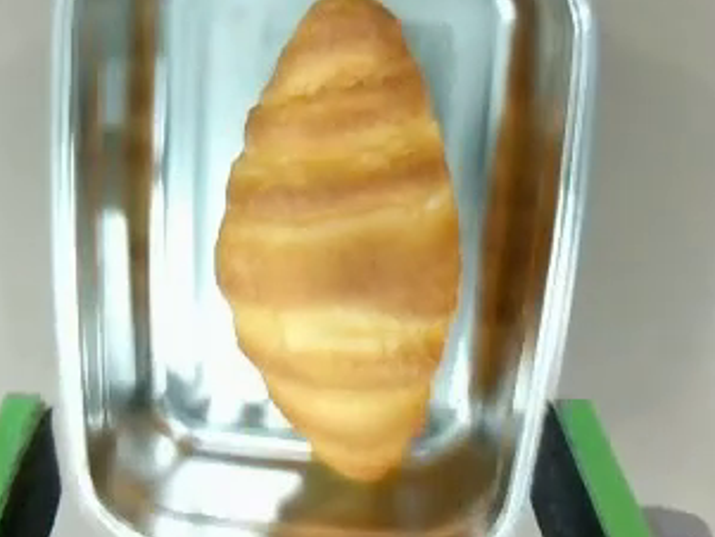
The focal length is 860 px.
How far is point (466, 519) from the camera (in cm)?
23.9
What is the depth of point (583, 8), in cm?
18.9
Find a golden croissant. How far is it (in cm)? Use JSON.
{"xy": [340, 222], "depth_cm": 21.6}
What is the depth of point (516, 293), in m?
0.232
